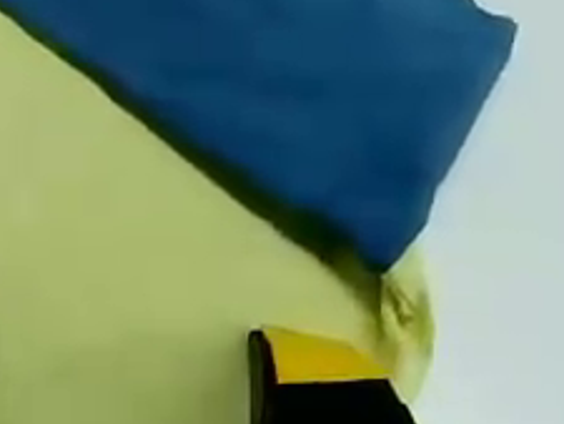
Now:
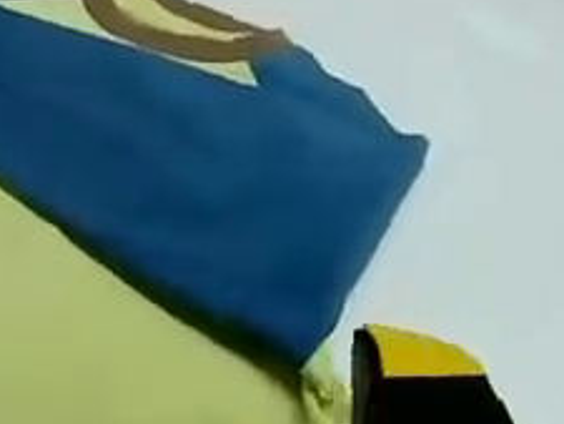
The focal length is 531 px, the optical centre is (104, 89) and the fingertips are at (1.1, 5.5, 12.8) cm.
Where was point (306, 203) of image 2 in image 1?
[388, 80]
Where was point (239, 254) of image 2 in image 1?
[314, 130]
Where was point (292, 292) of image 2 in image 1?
[373, 183]
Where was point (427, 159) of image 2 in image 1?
[514, 46]
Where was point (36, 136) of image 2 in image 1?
out of view
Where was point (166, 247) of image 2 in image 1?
[231, 119]
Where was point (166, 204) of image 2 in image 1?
[231, 66]
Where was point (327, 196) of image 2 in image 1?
[410, 74]
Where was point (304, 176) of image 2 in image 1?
[385, 50]
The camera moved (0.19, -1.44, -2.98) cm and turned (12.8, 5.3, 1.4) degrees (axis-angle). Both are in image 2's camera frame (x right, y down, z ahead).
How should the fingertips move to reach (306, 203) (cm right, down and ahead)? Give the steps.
Match in image 1: (388, 80)
Lens distortion: too large to triangulate
Estimated depth ≈ 20.2 cm
Right of the camera ≈ 8.2 cm
Down from the camera ≈ 4.6 cm
From the fingertips = (right, down, depth) - fingertips = (8.2, 4.6, 20.2) - (1.1, 5.5, 12.8) = (7.1, -0.9, 7.4) cm
Would the fingertips close on that exact spot? no
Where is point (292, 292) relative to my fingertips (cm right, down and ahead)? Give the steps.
Match in image 1: (373, 183)
Lens distortion: too large to triangulate
Estimated depth ≈ 16.4 cm
Right of the camera ≈ 6.4 cm
Down from the camera ≈ 6.9 cm
From the fingertips = (right, down, depth) - fingertips = (6.4, 6.9, 16.4) - (1.1, 5.5, 12.8) = (5.3, 1.4, 3.6) cm
Would the fingertips close on that exact spot? no
